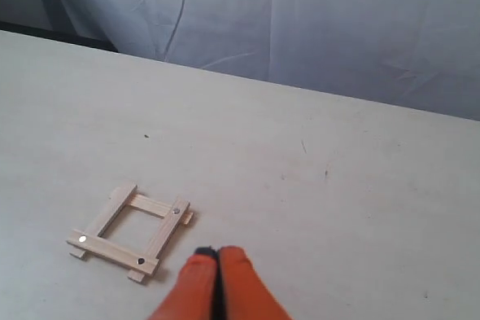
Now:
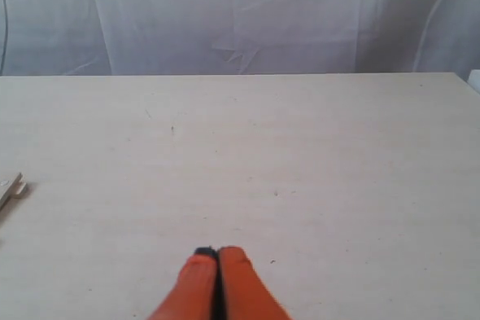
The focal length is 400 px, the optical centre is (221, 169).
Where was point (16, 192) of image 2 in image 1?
[185, 222]
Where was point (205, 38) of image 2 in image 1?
[377, 52]
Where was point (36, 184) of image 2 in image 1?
[200, 213]
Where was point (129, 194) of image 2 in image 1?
[279, 250]
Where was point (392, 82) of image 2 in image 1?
out of view
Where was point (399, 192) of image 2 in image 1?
out of view
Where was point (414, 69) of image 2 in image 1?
out of view
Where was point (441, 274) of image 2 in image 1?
out of view
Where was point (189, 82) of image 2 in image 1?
[350, 109]
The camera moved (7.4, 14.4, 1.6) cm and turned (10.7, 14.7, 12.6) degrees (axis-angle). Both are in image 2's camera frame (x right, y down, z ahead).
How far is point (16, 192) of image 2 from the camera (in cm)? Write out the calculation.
In image 1: (185, 222)
Lens distortion: small
Without the rotation = (185, 222) rotated by (-10.7, -14.7, -12.6) degrees = (96, 325)
Shift in y = 325 − 192 = 133 px
Pixels from centre = 325 − 169 = 156 px
Depth = (focal length × move down − pixels from centre × move ahead) / shift = (400 × 14.4 − 156 × 1.6) / 133 = (5760 − 249.6) / 133 = 5510.4 / 133 = 41.4 cm
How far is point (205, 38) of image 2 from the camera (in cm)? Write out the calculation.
In image 1: (377, 52)
Lens distortion: small
Without the rotation = (377, 52) rotated by (-10.7, -14.7, -12.6) degrees = (246, 116)
Shift in y = 116 − 38 = 78 px
Pixels from centre = 116 − 169 = -53 px
Depth = (focal length × move down − pixels from centre × move ahead) / shift = (400 × 14.4 − (-53) × 1.6) / 78 = (5760 − (-84.8)) / 78 = 5844.8 / 78 = 74.9 cm
